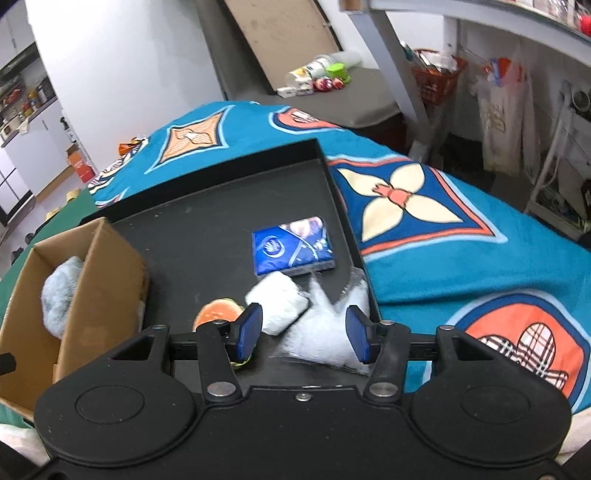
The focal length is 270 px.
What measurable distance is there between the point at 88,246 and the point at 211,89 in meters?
1.582

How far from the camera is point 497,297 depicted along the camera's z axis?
198 millimetres

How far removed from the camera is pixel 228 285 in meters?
0.256

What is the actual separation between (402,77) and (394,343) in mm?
456

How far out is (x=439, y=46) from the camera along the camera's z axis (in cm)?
51.9

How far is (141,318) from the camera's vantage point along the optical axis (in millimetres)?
234

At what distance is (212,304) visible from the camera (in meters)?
0.214

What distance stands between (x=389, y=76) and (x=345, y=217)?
0.319 meters

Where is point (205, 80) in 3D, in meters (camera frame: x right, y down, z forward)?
(-0.592, -0.983, 1.380)

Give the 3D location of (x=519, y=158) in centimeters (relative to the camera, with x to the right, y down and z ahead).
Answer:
(46.7, -18.3, 43.7)

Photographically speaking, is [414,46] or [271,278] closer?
[271,278]

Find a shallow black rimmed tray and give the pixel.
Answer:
(330, 186)

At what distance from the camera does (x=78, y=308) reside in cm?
15.3

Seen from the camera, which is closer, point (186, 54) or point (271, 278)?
point (271, 278)

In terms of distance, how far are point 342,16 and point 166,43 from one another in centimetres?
104.4

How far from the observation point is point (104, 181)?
0.492 m

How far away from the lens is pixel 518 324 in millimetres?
178

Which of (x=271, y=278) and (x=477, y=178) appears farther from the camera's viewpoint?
(x=477, y=178)
